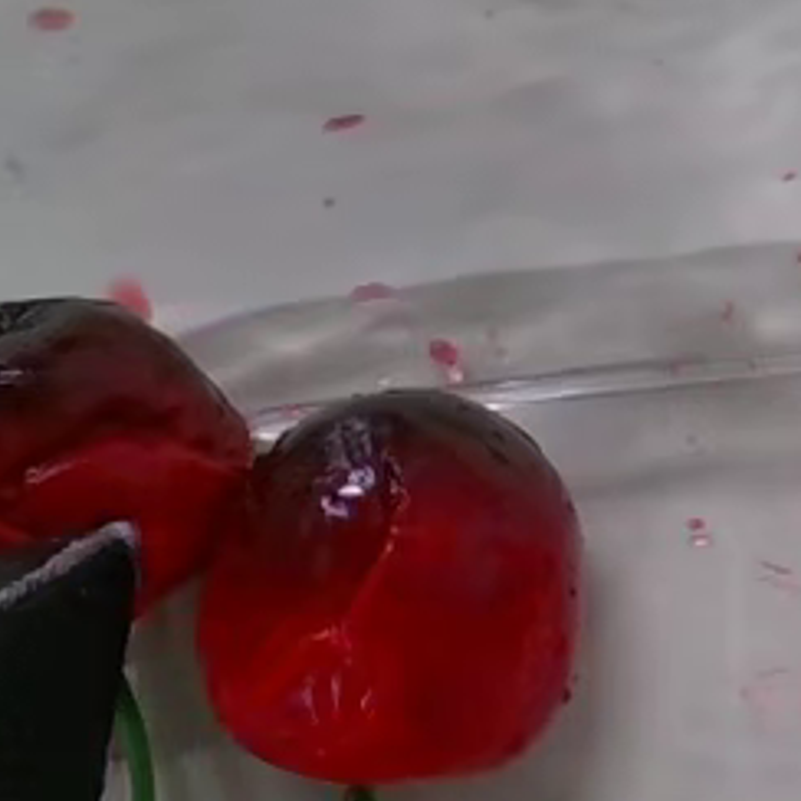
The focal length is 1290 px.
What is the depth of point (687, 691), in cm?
11.1
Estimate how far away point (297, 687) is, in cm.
9.5
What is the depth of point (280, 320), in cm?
12.7
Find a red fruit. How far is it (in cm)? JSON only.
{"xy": [395, 585], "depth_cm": 9.6}
